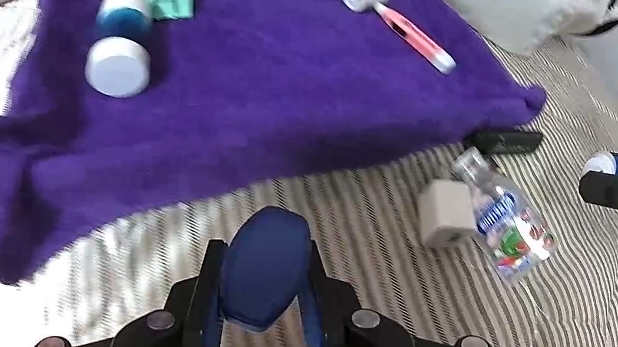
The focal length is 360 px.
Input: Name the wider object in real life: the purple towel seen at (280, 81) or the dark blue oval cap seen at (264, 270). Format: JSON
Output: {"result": "purple towel"}
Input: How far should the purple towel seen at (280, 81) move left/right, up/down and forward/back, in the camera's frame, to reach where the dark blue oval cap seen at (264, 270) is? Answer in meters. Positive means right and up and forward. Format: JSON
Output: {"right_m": -0.012, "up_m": -0.080, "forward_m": -0.141}
